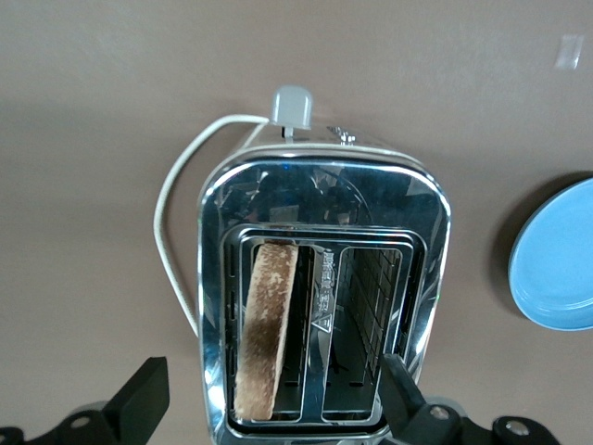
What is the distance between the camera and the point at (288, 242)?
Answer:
about 20.6 centimeters
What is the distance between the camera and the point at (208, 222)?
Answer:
about 20.2 centimeters
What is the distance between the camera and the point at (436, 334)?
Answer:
about 46.4 centimeters
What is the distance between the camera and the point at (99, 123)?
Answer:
about 35.0 centimeters
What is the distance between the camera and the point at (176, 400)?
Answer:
about 47.8 centimeters
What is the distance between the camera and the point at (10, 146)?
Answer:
about 35.2 centimeters
